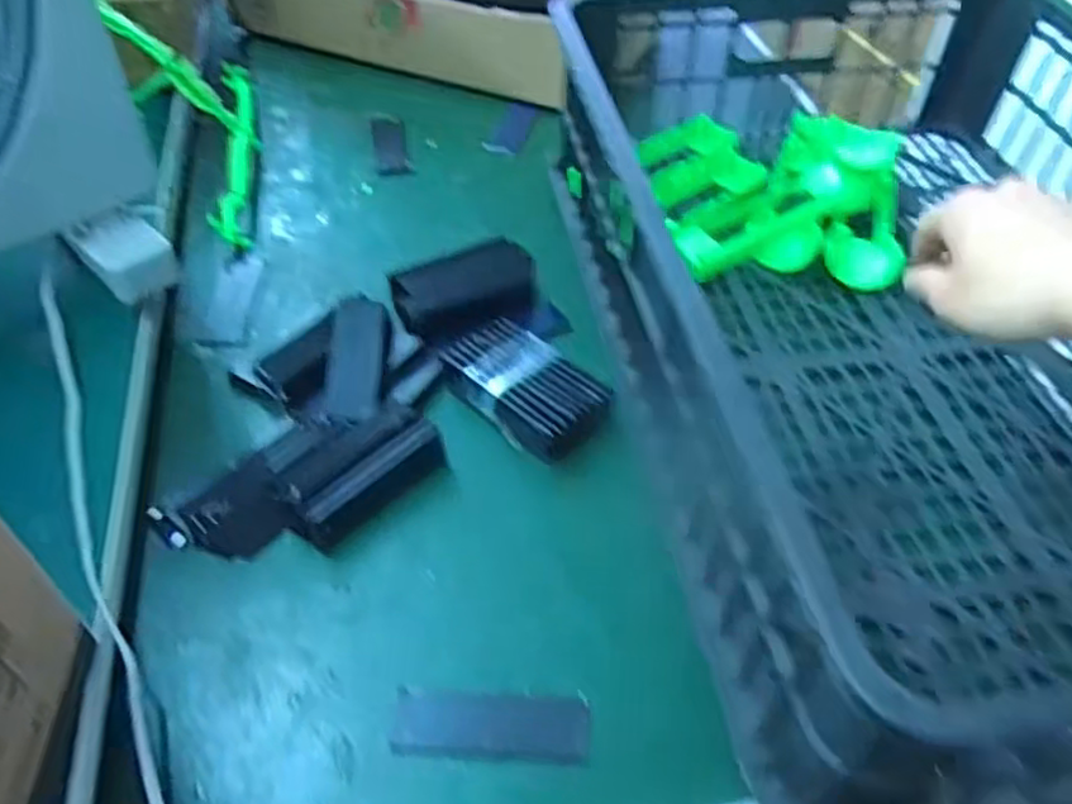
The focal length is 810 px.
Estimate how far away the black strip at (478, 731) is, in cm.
39.8
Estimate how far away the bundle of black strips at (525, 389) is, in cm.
52.1
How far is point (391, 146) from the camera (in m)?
0.74
